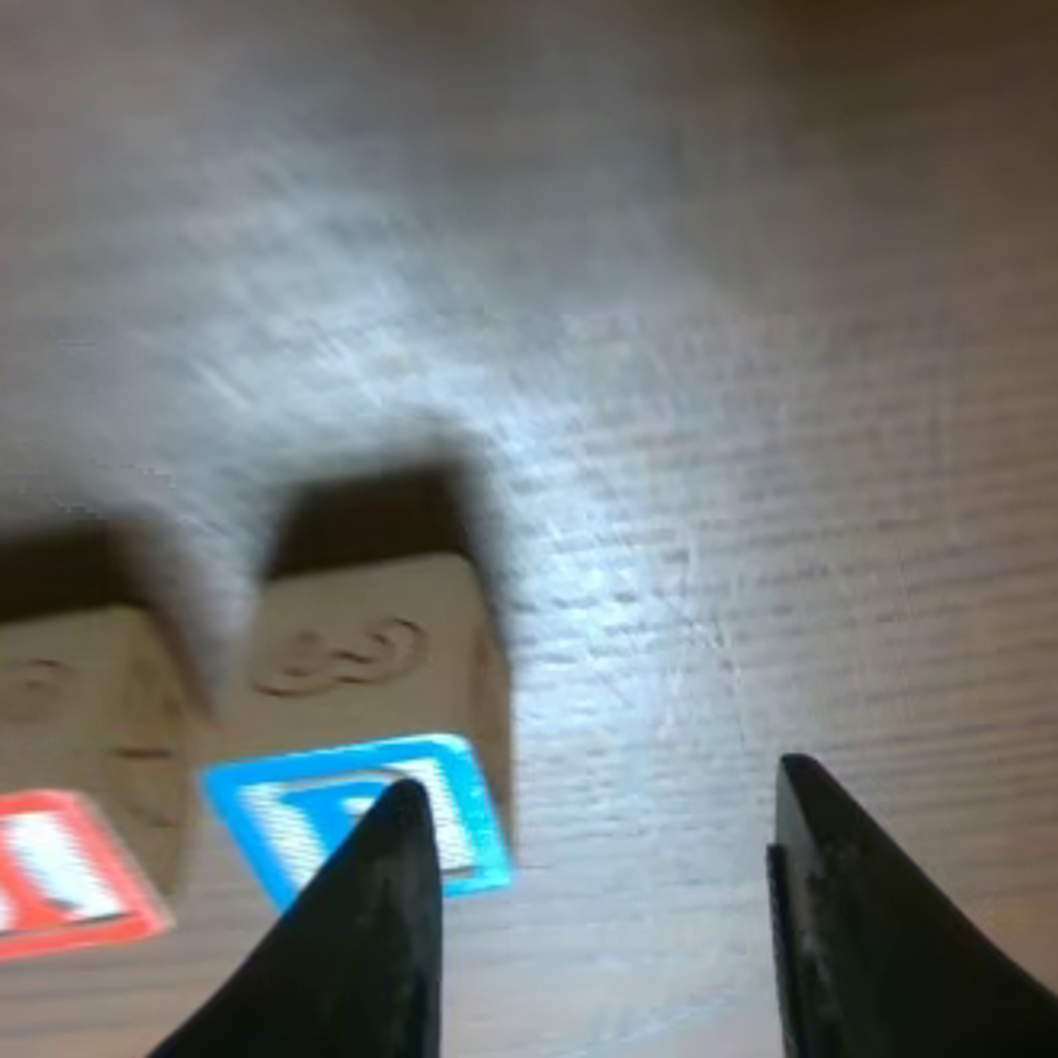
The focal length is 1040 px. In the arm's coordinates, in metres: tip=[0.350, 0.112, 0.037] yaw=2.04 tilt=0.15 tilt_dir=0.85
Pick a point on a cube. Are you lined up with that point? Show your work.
Cube: pixel (370, 678)
Spot straight below the gripper: (557, 548)
Gap right in the picture ≈ -0.021 m
Gap up in the picture ≈ -0.003 m
Picture right, in the arm's axes = (cos(yaw), sin(yaw)) = (cos(2.04), sin(2.04)) = (-0.452, 0.892)
Picture up, in the arm's axes = (-sin(yaw), cos(yaw)) = (-0.892, -0.452)
Move = gap right × picture right + gap up × picture up = -0.021 × (-0.452, 0.892) + (-0.003) × (-0.892, -0.452) = (0.012, -0.017) m
Target = tip + move = (0.350, 0.112) + (0.012, -0.017) = (0.362, 0.095) m
Length of the move = √(0.012² + (-0.017)²) = 0.021 m
Lined up (within 0.02 m)? 0.021 ≥ 0.02, so no
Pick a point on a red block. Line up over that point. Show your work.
Red block: pixel (4, 876)
Spot straight below the gripper: (557, 548)
Gap right in the picture ≈ -0.066 m
Gap up in the picture ≈ -0.024 m
Picture right, in the arm's axes = (cos(yaw), sin(yaw)) = (cos(2.04), sin(2.04)) = (-0.452, 0.892)
Picture up, in the arm's axes = (-sin(yaw), cos(yaw)) = (-0.892, -0.452)
Move = gap right × picture right + gap up × picture up = -0.066 × (-0.452, 0.892) + (-0.024) × (-0.892, -0.452) = (0.051, -0.048) m
Target = tip + move = (0.350, 0.112) + (0.051, -0.048) = (0.401, 0.064) m
Length of the move = √(0.051² + (-0.048)²) = 0.070 m
Lined up to begin with (within 0.02 m)? 0.070 ≥ 0.02, so no
